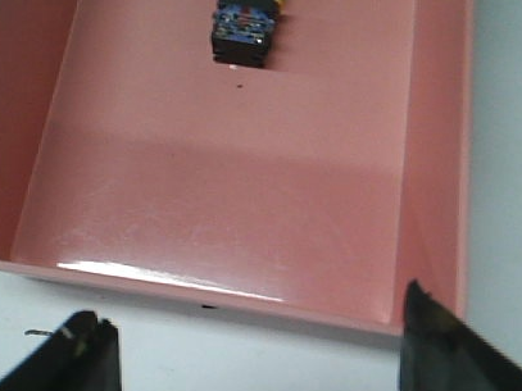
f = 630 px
> For alignment with the pink bin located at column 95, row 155, what lateral step should the arm take? (in centimetres)
left: 9.3 cm
> Given the gripper's current pointing direction, how far ahead of the fingertips is the pink bin? (in centimetres)
25.9 cm
